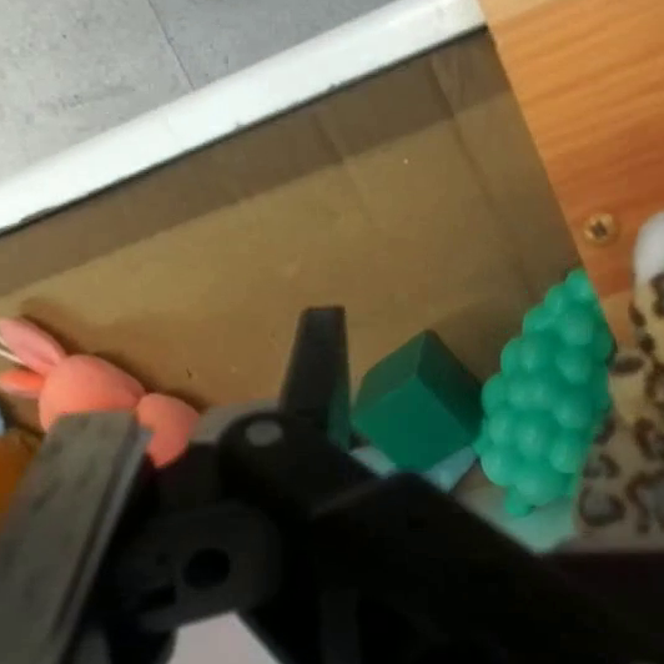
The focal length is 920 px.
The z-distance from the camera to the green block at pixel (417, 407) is 28.6 centimeters.
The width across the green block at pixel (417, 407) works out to 3.8 centimeters.
